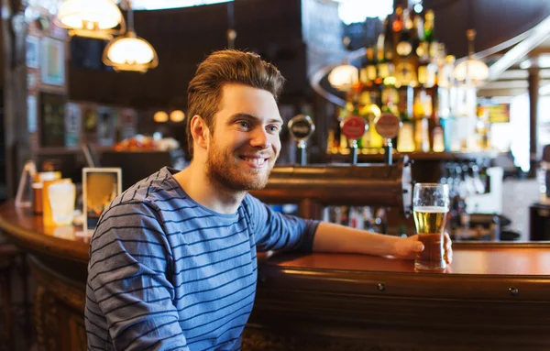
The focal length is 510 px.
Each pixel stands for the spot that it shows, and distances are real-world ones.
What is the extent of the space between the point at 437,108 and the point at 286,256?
288cm

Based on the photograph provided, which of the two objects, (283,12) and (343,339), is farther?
(283,12)

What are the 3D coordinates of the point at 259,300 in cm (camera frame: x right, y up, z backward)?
(-4, -36, -148)

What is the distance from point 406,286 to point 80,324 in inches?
51.1

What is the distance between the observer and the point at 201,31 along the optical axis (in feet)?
33.1

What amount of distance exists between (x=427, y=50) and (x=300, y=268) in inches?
135

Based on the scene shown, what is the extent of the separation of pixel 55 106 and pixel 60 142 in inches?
27.0

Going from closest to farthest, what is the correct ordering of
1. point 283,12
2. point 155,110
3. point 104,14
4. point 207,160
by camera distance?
1. point 207,160
2. point 104,14
3. point 283,12
4. point 155,110

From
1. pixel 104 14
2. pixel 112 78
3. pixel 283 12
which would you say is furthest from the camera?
pixel 112 78

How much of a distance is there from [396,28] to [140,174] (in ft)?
9.00

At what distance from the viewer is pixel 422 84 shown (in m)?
4.04

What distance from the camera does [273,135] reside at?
1260mm

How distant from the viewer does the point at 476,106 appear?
4707mm

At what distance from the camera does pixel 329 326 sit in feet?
4.79

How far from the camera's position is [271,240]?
1512 millimetres

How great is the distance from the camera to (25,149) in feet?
26.2

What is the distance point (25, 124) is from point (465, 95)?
6.74m

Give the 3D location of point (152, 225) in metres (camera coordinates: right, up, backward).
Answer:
(-0.26, -0.11, -1.07)

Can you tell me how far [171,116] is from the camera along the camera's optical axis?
41.9 feet

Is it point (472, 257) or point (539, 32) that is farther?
point (539, 32)

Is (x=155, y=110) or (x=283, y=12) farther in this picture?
(x=155, y=110)

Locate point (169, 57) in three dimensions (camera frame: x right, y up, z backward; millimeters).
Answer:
(-2225, 2485, -10727)

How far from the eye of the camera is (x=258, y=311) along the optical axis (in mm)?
1512
